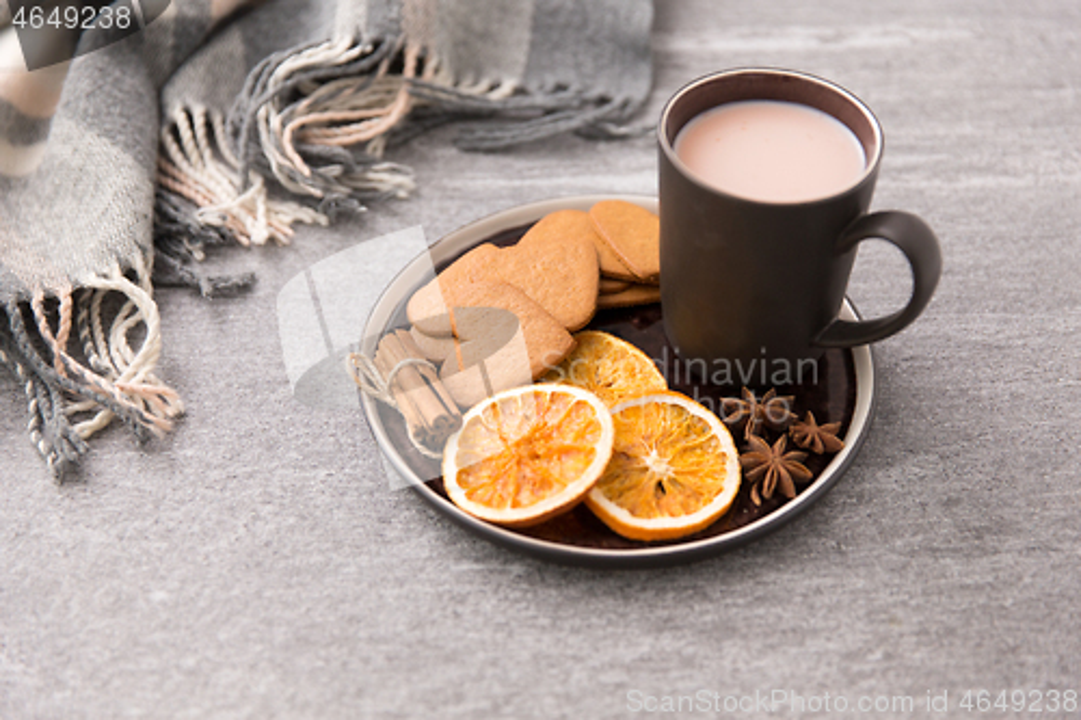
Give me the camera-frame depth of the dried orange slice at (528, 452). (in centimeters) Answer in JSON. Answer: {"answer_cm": 42.5}
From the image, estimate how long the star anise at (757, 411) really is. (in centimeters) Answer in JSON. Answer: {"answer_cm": 2.5}
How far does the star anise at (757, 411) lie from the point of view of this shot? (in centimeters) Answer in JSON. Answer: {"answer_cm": 45.1}
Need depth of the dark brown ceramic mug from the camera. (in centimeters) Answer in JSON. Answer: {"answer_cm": 41.1}
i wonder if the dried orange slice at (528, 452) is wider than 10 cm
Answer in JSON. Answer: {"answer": false}
